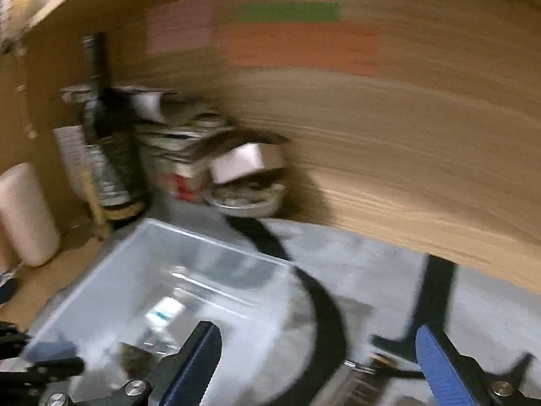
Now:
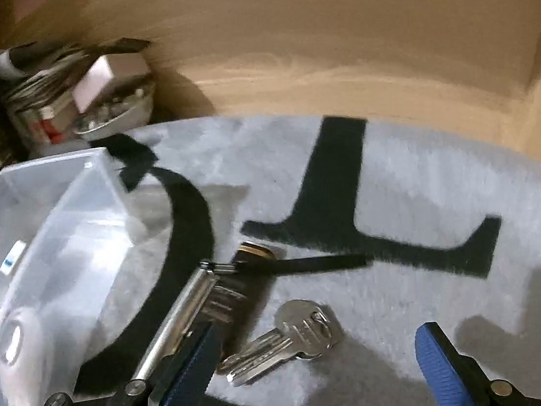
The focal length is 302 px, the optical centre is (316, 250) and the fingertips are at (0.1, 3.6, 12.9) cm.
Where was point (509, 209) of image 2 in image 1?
[540, 349]
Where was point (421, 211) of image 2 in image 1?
[485, 345]
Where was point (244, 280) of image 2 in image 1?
[374, 378]
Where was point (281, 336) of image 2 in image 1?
out of view
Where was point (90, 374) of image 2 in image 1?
out of view
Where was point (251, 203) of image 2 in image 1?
[375, 320]
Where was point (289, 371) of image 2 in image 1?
out of view
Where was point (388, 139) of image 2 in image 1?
[470, 283]
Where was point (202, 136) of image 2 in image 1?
[329, 246]
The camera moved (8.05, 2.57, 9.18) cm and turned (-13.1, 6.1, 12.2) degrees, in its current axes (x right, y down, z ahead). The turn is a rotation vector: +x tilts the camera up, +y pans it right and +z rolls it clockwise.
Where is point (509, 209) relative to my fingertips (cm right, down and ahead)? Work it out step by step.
Match in image 1: (540, 349)
Lens distortion: too large to triangulate
Depth by eye: about 19.0 cm
Right of the camera: about 14.4 cm
Down from the camera: about -3.0 cm
Offset = (right, down, depth) - fingertips = (14.4, -3.0, 19.0) - (0.1, 3.6, 12.9) = (14.3, -6.6, 6.1) cm
If I closed now, would that point be between the fingertips? no
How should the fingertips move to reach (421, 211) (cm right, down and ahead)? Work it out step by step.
Match in image 1: (485, 345)
Lens distortion: too large to triangulate
Depth by eye: about 20.2 cm
Right of the camera: about 7.4 cm
Down from the camera: about -2.7 cm
Offset = (right, down, depth) - fingertips = (7.4, -2.7, 20.2) - (0.1, 3.6, 12.9) = (7.3, -6.3, 7.3) cm
If I closed now, would that point be between the fingertips? no
